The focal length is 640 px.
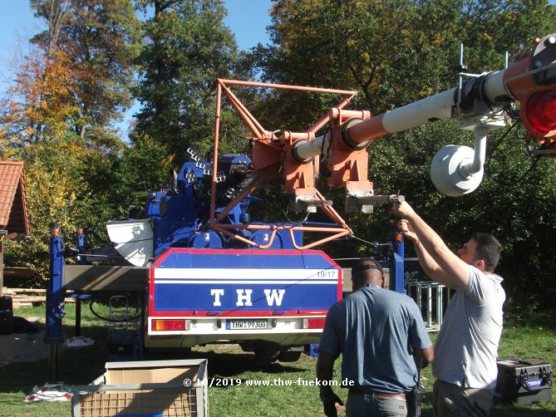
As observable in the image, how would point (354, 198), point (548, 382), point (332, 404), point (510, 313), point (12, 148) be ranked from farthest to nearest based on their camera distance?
point (12, 148) > point (510, 313) > point (548, 382) > point (354, 198) > point (332, 404)

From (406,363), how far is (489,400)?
593mm

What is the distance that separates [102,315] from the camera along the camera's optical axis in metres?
17.2

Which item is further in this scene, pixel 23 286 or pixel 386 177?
pixel 23 286

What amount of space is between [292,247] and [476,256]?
15.8 ft

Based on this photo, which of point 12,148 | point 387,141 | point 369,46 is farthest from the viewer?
point 12,148

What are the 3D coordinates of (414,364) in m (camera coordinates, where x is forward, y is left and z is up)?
(3.94, -0.83, -0.95)

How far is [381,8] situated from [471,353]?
20675mm

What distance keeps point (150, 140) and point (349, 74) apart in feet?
28.0

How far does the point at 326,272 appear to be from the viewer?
7.67m

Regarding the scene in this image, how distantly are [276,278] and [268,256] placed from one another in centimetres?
29

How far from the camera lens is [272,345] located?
8.84 meters

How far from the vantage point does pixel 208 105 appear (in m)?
29.5

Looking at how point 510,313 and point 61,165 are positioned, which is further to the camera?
point 61,165

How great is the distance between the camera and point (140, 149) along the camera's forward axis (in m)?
25.7

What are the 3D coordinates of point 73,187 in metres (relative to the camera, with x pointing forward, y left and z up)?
(24.82, 7.95, 0.82)

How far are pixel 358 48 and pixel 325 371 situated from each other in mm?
19819

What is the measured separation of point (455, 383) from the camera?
394cm

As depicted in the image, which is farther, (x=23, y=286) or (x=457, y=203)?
(x=23, y=286)

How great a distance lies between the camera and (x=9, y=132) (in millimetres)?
30478

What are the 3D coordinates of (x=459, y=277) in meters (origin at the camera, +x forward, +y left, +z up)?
(3.85, -1.08, -0.41)

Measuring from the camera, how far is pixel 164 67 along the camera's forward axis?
30915 mm

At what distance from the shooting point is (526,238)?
50.5ft
